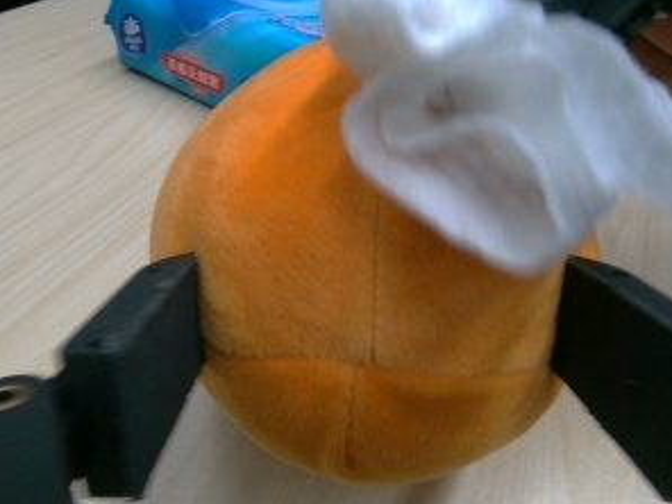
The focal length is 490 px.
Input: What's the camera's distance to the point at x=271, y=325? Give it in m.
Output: Roughly 0.08 m
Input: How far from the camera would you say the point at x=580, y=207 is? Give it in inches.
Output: Roughly 3 in
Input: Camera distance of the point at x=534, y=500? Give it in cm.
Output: Roughly 16 cm
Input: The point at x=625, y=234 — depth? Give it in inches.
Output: Roughly 10 in
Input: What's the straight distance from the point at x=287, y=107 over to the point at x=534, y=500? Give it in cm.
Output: Roughly 15 cm
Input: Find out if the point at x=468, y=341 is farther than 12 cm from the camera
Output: Nope
